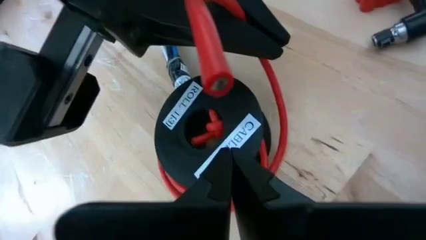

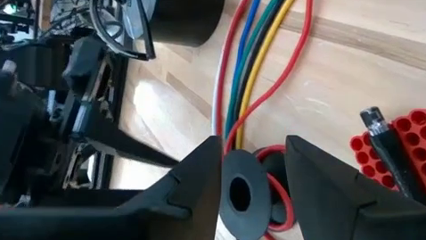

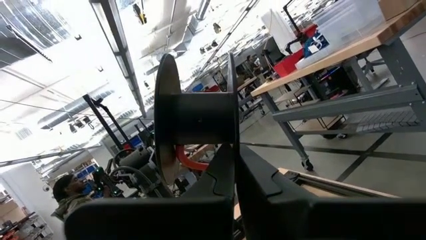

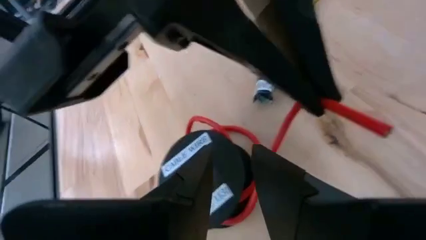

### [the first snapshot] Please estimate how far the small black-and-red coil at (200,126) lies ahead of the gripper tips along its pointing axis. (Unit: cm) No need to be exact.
Around 3 centimeters

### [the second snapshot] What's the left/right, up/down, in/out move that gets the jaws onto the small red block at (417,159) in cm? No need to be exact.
8 centimeters to the right; 2 centimeters down; 3 centimeters forward

